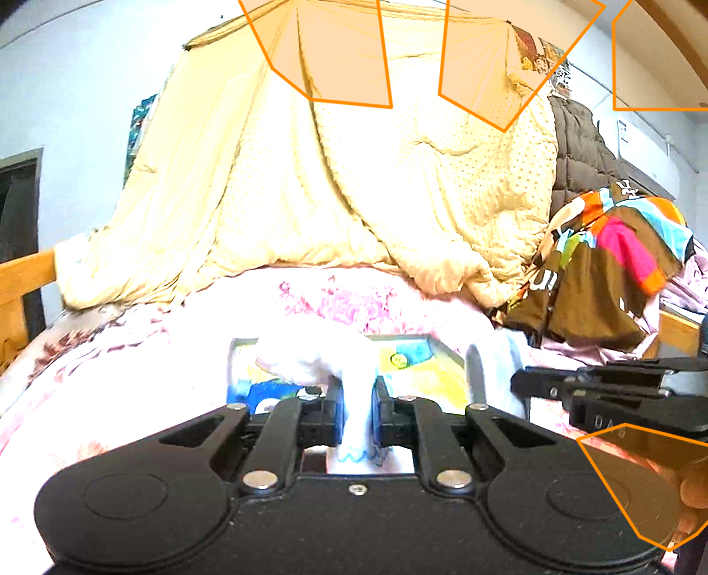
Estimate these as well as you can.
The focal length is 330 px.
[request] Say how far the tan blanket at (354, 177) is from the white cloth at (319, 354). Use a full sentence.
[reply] Between the tan blanket at (354, 177) and the white cloth at (319, 354), the distance is 76.2 centimeters.
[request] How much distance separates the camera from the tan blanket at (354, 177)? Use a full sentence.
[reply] The distance between the lens and the tan blanket at (354, 177) is 82.4 centimeters.
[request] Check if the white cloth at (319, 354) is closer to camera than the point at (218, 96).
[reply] Yes.
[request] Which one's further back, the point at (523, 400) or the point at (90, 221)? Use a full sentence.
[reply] Measured from the camera, the farther of the point at (523, 400) and the point at (90, 221) is the point at (90, 221).
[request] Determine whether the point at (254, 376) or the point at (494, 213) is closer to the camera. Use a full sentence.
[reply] Between the point at (494, 213) and the point at (254, 376), the nearer to the camera turns out to be the point at (254, 376).
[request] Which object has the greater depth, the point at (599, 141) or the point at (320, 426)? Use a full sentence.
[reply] In terms of distance to the camera, between the point at (599, 141) and the point at (320, 426) the larger belongs to the point at (599, 141).
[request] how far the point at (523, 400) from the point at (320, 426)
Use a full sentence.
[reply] Going straight from the point at (523, 400) to the point at (320, 426) covers 16.2 centimeters.
